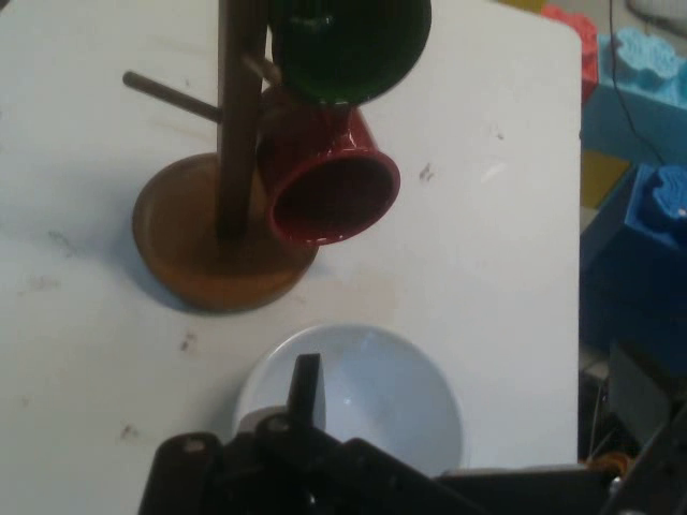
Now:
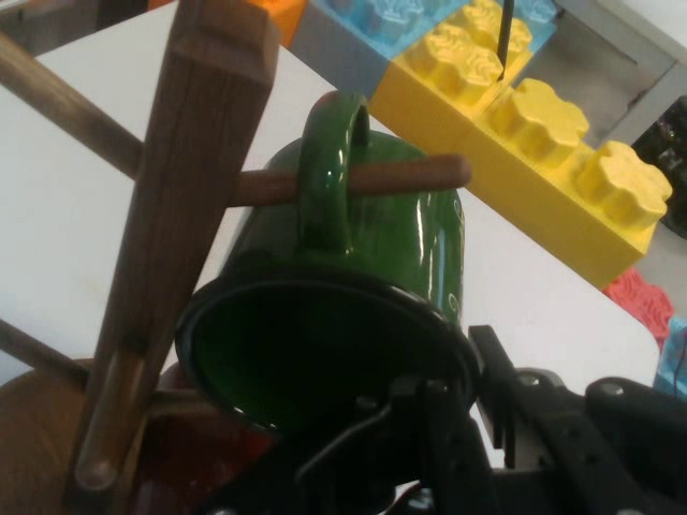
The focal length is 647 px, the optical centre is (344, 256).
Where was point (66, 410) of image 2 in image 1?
[188, 190]
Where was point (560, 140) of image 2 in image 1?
out of view
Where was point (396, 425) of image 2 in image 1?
out of view
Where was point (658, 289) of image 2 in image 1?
[578, 17]
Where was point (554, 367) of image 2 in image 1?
[503, 75]
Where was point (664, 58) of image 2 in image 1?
out of view
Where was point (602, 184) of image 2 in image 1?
out of view
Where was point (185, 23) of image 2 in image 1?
out of view
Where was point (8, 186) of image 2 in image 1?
[61, 77]
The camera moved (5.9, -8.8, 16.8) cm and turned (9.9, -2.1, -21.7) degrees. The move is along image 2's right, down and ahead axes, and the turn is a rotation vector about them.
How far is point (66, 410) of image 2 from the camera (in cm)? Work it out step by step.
Same point in image 1: (188, 190)
Lens distortion: small
Without the rotation = (188, 190) rotated by (-9.9, 2.1, 21.7) degrees = (228, 252)
Disparity in x = 228 - 66 = 162 px
Pixels from centre = 228 - 344 = -116 px
Depth = (focal length * move right - pixels from centre * move ahead) / disparity = (647 * 5.9 - (-116) * 16.8) / 162 = (3817.3 - (-1948.8)) / 162 = 5766.1 / 162 = 35.6 cm
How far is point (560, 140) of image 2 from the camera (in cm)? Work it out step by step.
Same point in image 1: out of view, so can't triangulate
Depth: about 88.0 cm
